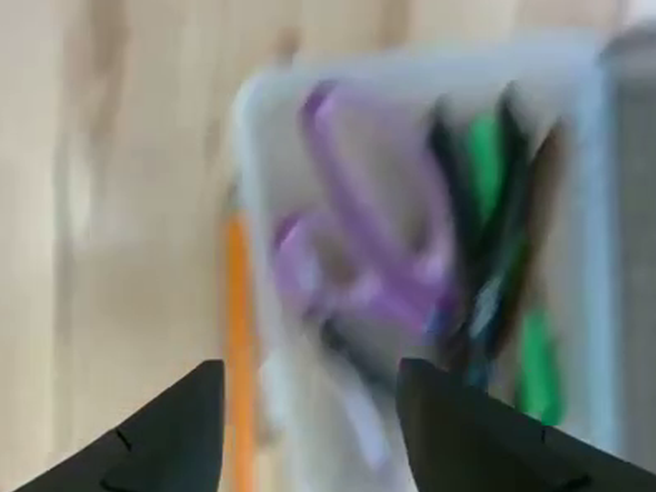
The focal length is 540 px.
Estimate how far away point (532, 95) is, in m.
0.225
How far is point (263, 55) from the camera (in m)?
0.205
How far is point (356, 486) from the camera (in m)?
0.236
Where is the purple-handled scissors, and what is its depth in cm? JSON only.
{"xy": [399, 290], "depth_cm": 21.0}
